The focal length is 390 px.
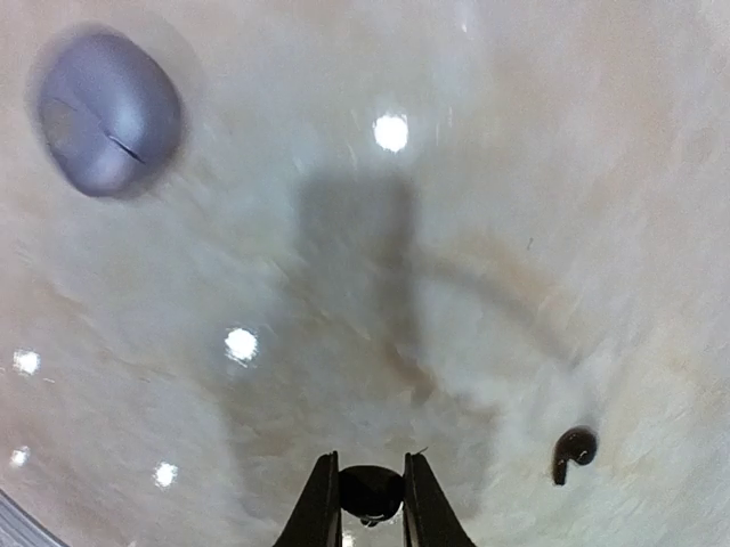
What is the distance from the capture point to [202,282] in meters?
0.13

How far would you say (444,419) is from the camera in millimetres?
138

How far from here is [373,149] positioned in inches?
4.59

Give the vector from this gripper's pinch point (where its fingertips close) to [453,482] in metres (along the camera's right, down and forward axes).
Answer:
(0.036, 0.037, 0.053)

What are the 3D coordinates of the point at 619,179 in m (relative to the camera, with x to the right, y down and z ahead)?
(0.090, -0.033, 0.116)

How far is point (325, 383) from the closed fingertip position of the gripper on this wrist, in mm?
47

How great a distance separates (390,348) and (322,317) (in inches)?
1.01

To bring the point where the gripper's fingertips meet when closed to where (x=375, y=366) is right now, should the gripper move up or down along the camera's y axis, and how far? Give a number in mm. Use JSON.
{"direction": "up", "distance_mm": 20}

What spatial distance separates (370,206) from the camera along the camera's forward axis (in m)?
0.12

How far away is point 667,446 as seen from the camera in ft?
0.47

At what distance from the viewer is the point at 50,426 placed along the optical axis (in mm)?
147

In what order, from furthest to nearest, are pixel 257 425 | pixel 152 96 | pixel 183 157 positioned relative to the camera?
pixel 257 425 → pixel 183 157 → pixel 152 96

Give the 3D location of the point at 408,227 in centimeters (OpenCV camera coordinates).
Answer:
(1.3, -1.4, 12.2)

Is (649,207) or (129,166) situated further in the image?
(649,207)

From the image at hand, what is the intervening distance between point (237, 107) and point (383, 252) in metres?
0.07

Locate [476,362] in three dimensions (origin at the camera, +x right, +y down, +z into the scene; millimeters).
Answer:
(39, 32, 132)

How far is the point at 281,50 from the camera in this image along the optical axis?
109 millimetres

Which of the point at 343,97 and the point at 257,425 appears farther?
the point at 257,425

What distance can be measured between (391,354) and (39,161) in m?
0.16

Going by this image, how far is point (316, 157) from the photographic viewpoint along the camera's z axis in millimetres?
117

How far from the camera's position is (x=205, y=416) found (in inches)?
5.52

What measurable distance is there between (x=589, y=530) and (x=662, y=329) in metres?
0.12

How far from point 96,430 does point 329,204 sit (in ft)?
0.51

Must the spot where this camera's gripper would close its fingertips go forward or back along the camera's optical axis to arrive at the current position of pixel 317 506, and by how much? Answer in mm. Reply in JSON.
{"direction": "back", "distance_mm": 25}

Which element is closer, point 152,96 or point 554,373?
point 152,96

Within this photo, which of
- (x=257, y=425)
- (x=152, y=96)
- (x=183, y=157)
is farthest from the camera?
(x=257, y=425)

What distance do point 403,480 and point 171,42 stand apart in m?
0.15
